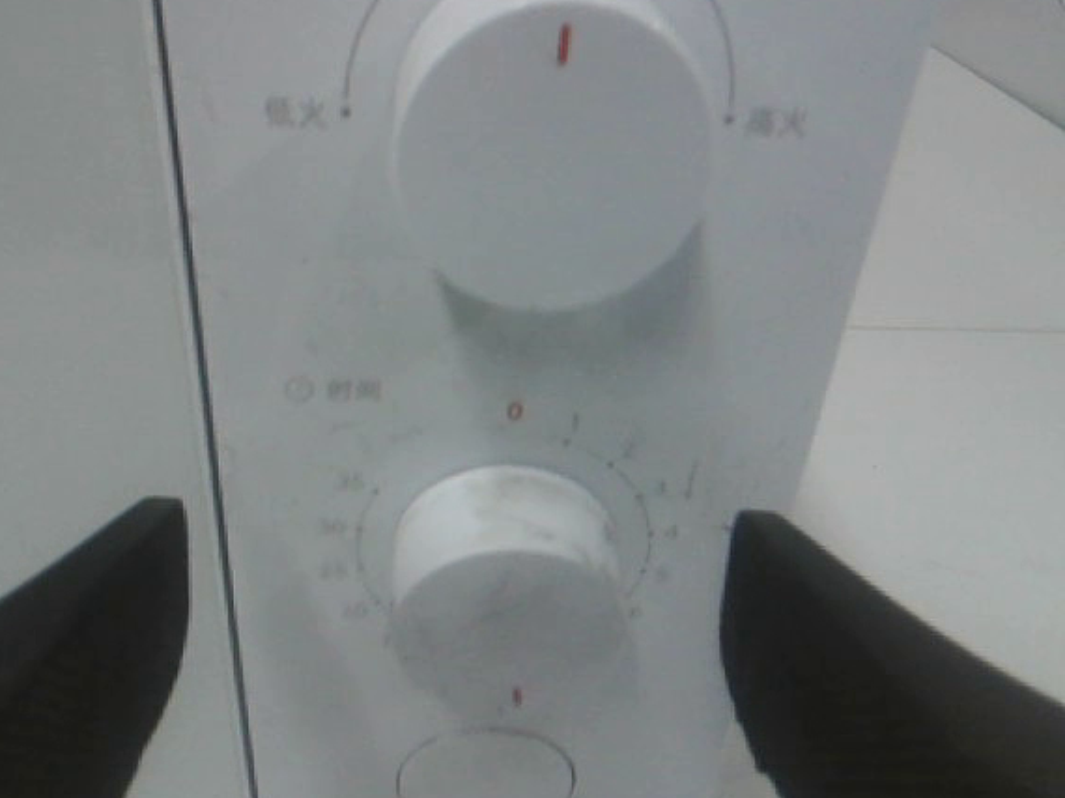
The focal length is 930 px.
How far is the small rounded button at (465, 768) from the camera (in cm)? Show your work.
Physical span ~ 3.3 cm
Edges: (400, 768), (572, 768)
Span in pixels = 572 - 400 = 172 px
Distance = focal length * physical span / span in pixels = 930 * 3.3 / 172 = 17.8 cm
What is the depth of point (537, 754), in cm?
18.0
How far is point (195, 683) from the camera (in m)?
0.169
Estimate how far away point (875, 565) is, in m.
0.301
